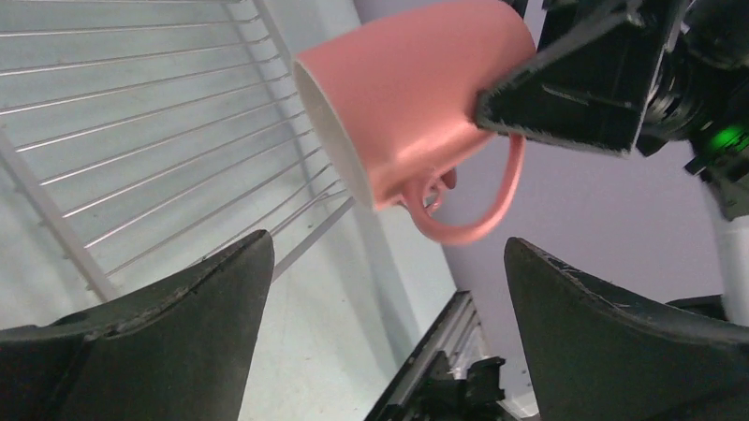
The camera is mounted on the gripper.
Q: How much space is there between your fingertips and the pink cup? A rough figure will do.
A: 65 mm
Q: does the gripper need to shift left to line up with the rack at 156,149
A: yes
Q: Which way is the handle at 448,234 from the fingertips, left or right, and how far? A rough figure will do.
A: right: 26 mm
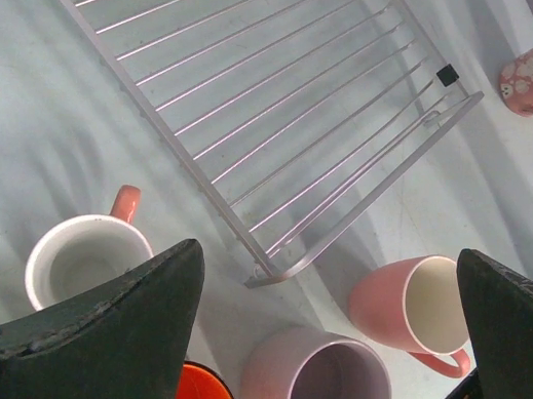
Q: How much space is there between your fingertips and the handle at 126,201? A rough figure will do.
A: 198 mm
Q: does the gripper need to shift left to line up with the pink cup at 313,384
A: yes
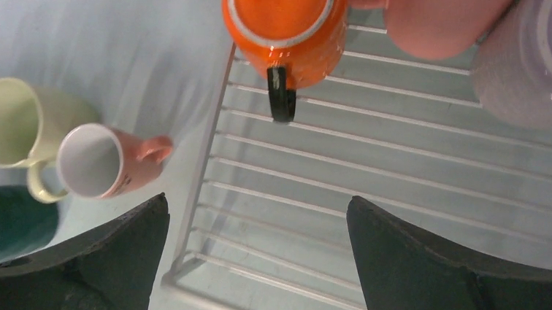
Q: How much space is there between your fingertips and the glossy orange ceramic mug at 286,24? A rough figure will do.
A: 118 mm
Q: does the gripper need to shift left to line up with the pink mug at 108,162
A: yes
